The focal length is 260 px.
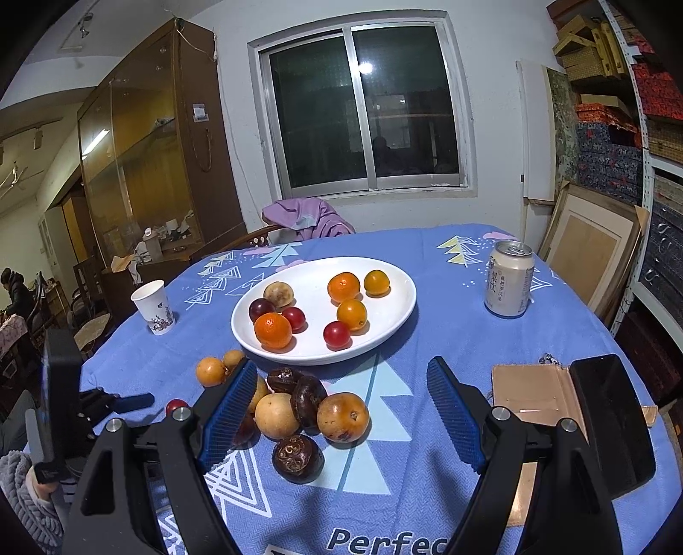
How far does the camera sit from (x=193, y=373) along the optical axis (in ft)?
0.98

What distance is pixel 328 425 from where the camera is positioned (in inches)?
7.30

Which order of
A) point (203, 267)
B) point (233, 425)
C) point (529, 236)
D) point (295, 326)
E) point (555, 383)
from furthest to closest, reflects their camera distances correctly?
point (529, 236)
point (203, 267)
point (295, 326)
point (555, 383)
point (233, 425)

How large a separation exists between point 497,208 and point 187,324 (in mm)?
1499

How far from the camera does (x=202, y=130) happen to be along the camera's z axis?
105.4 centimetres

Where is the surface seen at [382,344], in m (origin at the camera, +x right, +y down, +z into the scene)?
(0.047, 0.063, 0.307)

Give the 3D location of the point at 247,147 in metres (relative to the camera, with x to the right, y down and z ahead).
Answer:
(-0.557, -0.840, 1.305)

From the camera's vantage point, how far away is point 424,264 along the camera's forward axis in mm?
475

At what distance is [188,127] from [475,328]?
141.7 cm

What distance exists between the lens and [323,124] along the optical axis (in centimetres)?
132.1

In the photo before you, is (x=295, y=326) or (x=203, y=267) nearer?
(x=295, y=326)

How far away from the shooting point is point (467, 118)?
1073 millimetres

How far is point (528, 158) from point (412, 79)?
0.77m

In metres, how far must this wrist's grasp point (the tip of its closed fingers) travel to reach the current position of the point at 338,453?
0.12

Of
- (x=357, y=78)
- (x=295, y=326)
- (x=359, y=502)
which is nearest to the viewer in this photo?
(x=359, y=502)

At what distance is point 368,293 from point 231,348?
0.715 ft

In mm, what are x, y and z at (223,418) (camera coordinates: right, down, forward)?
(-40, 43, 74)

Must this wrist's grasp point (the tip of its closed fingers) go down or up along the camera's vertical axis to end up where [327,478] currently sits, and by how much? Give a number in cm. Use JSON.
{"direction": "down", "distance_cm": 11.2}

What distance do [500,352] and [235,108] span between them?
1.68 meters

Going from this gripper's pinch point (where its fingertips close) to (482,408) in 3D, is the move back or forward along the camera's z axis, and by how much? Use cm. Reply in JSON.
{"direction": "back", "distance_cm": 5.6}

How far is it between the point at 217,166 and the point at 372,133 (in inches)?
34.93

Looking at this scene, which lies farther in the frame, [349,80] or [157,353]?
[349,80]

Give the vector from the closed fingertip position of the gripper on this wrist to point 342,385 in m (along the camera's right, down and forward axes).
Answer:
(-0.001, 0.061, 0.132)

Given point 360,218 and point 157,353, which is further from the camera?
point 360,218

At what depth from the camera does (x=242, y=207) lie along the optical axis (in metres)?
1.50

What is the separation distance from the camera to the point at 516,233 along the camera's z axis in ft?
4.16

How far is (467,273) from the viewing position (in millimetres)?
420
